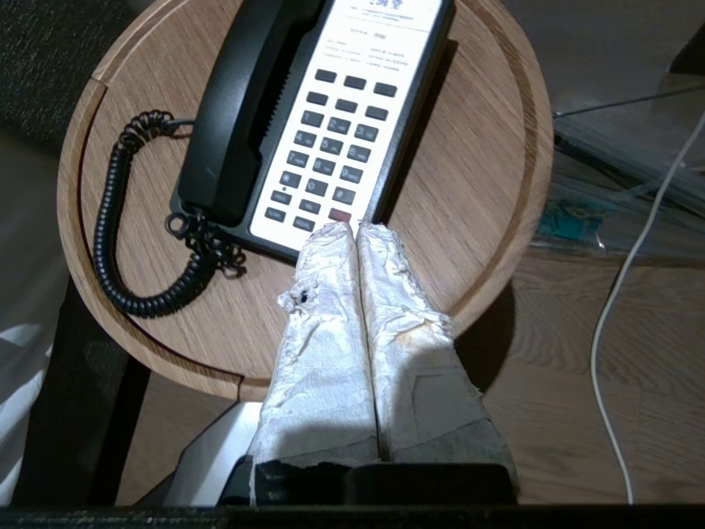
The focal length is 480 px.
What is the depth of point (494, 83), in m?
0.358
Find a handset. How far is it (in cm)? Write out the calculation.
Location: (270, 23)
Edges: (206, 88), (271, 112)
Size in pixels = √((271 - 206)² + (112 - 88)²) = 69 px
True size ≈ 4.6 cm
Distance from the camera = focal length × true size / size in pixels = 480 × 4.6 / 69 = 32.0 cm
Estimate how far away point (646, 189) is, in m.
0.690
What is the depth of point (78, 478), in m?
0.800
